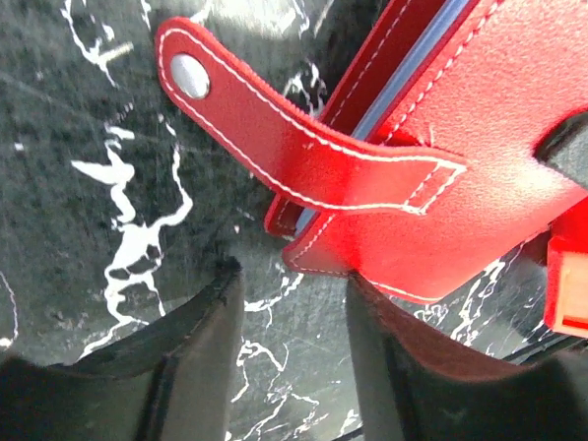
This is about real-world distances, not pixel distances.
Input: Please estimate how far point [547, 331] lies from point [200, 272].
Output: 40.0cm
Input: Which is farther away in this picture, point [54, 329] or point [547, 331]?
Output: Point [547, 331]
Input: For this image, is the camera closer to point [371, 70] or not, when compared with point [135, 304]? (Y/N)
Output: Y
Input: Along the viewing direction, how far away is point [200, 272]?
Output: 14.1cm
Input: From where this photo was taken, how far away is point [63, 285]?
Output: 12.0cm
